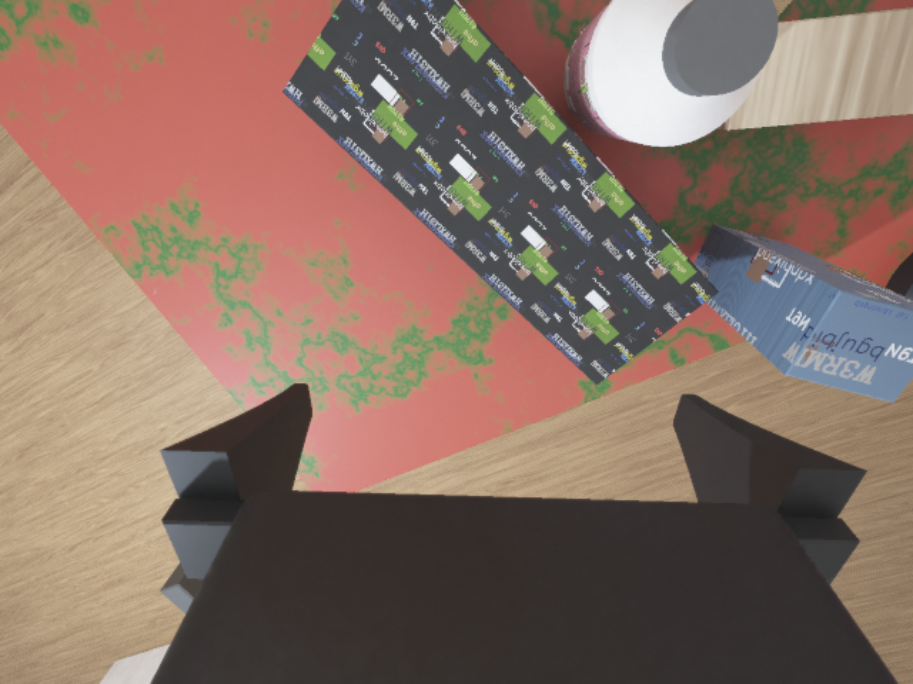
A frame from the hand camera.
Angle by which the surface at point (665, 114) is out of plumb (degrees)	35
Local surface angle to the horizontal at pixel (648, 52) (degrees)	55
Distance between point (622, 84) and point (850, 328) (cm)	13.7
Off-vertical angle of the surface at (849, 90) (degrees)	90
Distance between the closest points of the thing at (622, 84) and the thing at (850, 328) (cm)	7.7
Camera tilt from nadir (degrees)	26
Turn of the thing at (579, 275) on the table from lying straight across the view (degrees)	43
